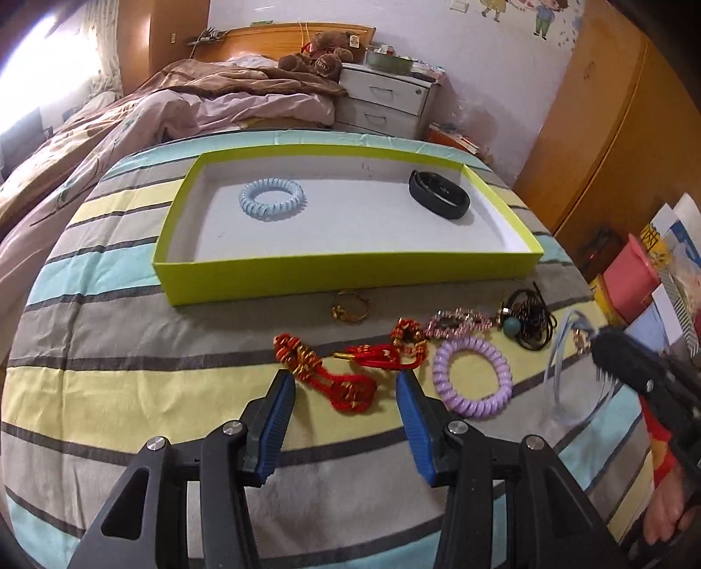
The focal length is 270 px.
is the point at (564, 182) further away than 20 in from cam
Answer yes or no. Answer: Yes.
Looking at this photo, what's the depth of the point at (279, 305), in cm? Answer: The point at (279, 305) sits about 14.9 cm away.
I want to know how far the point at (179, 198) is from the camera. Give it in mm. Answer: Depth: 151 mm.
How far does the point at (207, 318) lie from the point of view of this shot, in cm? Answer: Depth: 13.5 cm.
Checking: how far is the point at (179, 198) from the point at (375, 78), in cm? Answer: approx 113.2 cm
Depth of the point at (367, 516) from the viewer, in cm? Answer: It's 9.2 cm away.
